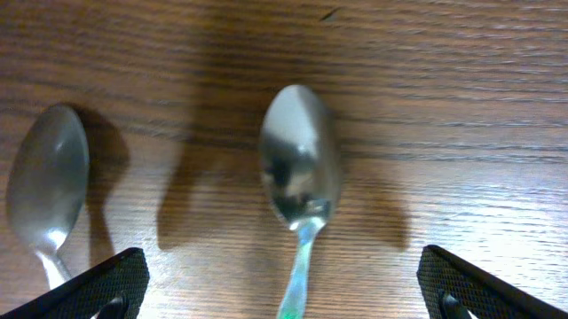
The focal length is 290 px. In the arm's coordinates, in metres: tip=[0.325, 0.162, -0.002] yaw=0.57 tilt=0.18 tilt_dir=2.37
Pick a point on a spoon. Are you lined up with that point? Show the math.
Spoon: pixel (50, 169)
Where the gripper would land: (283, 247)
Gap right in the image ≈ -0.069 m
Gap up in the image ≈ 0.032 m
Image right, in the arm's axes = (cos(yaw), sin(yaw)) = (cos(0.57), sin(0.57)) = (0.842, 0.540)
Image up, in the arm's axes = (-sin(yaw), cos(yaw)) = (-0.540, 0.842)
Move = gap right · image right + gap up · image up = -0.069 · (0.842, 0.540) + 0.032 · (-0.540, 0.842) = (-0.075, -0.010) m
Goal = tip + move = (0.325, 0.162) + (-0.075, -0.010) = (0.250, 0.152) m
Length of the move = √((-0.075)² + (-0.010)²) = 0.076 m
Lined up (within 0.02 m)? 0.076 ≥ 0.02, so no
